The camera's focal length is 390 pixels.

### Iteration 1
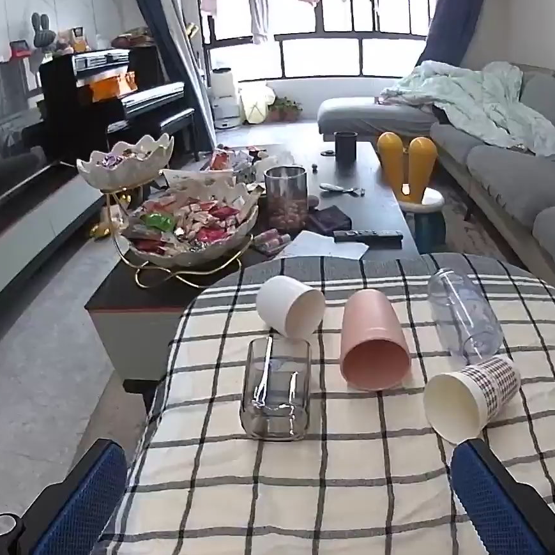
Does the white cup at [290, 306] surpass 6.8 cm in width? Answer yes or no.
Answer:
Yes

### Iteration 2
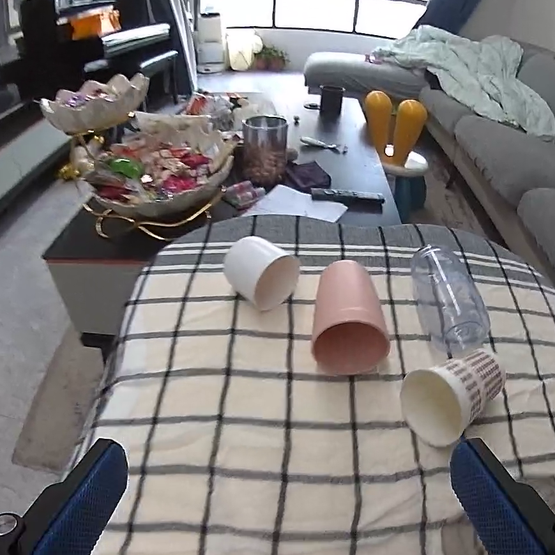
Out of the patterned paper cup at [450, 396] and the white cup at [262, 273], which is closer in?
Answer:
The patterned paper cup
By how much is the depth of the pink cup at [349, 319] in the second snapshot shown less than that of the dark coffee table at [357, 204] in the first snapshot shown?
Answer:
70.2 cm
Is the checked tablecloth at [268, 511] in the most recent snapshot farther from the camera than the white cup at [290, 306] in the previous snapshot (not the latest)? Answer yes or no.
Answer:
No
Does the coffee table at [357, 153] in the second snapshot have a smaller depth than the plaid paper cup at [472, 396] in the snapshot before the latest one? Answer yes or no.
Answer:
No
